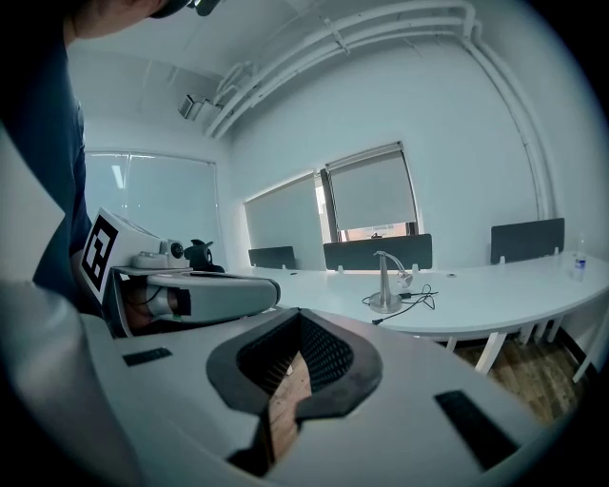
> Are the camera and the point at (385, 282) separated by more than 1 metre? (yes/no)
No.
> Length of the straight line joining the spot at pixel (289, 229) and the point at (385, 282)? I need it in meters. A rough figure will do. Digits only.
1.3
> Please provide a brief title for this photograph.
Gripper View of an Office
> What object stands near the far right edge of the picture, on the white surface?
A clear bottle
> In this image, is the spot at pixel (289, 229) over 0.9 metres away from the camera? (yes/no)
Yes.
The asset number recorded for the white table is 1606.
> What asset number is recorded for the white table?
The asset number recorded for the white table is 1606.
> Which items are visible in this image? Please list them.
The image shows black gripper fingers, a black-and-white square marker, a white table, a silver stand with a cable, dark divider panels, a bottle, window blinds and ceiling pipes.
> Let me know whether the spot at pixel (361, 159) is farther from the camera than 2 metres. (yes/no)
No.
